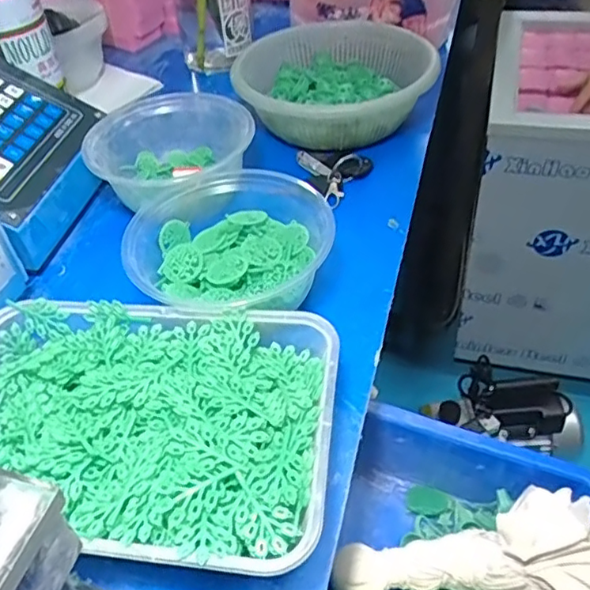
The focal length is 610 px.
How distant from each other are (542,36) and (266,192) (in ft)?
2.811

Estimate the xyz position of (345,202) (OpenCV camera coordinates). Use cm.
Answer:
(4.2, -7.6, 50.2)

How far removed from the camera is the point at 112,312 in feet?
1.190

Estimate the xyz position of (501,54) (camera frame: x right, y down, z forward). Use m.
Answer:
(0.352, -0.409, 1.032)

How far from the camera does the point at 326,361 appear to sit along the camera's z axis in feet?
1.070

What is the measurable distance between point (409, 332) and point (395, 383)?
124 mm

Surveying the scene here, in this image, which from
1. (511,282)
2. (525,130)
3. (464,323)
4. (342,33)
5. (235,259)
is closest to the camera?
(235,259)

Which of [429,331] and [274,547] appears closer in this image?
[274,547]

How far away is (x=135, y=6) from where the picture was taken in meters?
0.724

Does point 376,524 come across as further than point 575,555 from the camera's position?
Yes

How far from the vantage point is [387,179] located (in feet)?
1.771

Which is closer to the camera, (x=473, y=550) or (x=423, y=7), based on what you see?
(x=473, y=550)

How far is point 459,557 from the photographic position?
406 mm

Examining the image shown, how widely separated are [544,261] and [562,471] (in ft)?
2.067

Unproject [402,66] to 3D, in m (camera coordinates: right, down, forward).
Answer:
(0.104, -0.221, 0.585)

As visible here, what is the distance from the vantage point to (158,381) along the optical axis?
0.324 metres

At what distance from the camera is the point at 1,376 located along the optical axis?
35.6 centimetres

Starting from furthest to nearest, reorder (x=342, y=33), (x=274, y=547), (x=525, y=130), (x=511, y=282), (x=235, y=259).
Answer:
(x=511, y=282)
(x=525, y=130)
(x=342, y=33)
(x=235, y=259)
(x=274, y=547)

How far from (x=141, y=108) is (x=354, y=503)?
37.2 centimetres

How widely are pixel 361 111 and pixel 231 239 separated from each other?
171 mm

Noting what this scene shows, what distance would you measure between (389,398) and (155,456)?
98.3 cm

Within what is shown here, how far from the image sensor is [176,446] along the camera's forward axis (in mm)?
293

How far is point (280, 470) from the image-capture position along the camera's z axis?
0.286 meters
